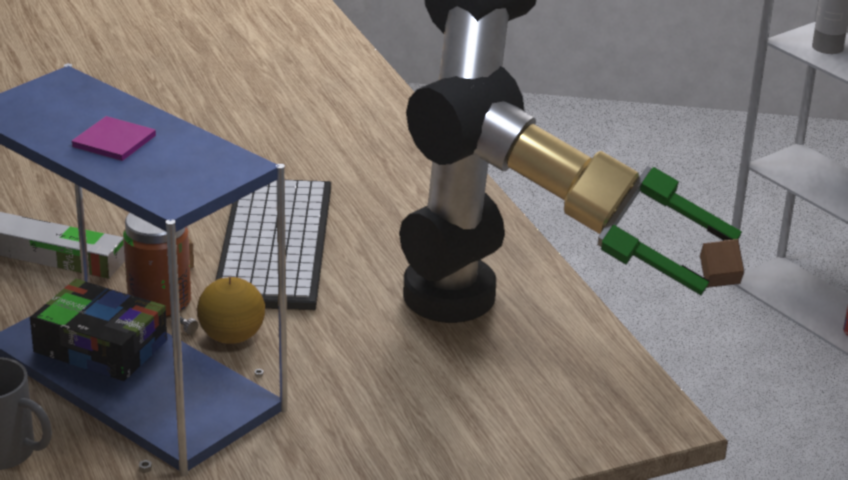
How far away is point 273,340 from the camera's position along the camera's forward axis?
2.132 metres

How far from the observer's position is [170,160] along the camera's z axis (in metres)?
1.850

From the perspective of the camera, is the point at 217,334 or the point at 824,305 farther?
the point at 824,305

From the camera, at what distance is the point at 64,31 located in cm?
284.7

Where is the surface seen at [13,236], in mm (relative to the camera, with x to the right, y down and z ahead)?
(-523, -4, 2249)

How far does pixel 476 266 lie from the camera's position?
7.155ft

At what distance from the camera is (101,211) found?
2.375m

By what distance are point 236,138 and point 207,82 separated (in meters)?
0.186

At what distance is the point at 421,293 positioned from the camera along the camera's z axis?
7.110ft

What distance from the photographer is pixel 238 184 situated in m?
1.812

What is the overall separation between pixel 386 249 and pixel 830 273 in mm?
1669

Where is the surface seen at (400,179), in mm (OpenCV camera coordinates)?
(-33, -85, 2473)

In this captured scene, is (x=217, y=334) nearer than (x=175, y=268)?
No

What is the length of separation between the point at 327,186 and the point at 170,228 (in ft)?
2.266

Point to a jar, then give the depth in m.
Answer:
(154, 263), 2.117 m

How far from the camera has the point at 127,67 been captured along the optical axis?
274.4cm

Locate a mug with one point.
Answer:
(18, 416)

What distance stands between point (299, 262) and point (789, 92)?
232.2 centimetres

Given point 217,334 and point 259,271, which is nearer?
point 217,334
